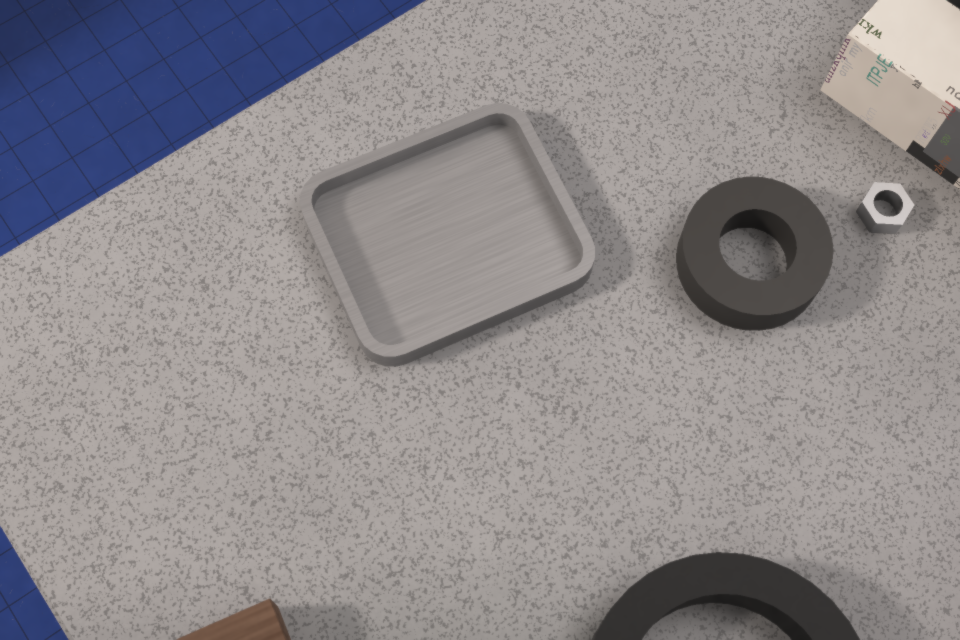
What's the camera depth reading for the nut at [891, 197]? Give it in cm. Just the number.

57

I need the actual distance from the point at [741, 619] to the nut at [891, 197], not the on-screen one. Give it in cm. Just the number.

19

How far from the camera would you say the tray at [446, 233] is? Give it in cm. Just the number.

57

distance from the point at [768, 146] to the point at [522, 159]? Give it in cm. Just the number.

11

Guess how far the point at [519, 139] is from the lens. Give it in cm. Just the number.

58

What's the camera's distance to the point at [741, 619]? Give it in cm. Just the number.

52

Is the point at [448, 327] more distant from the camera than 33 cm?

Yes

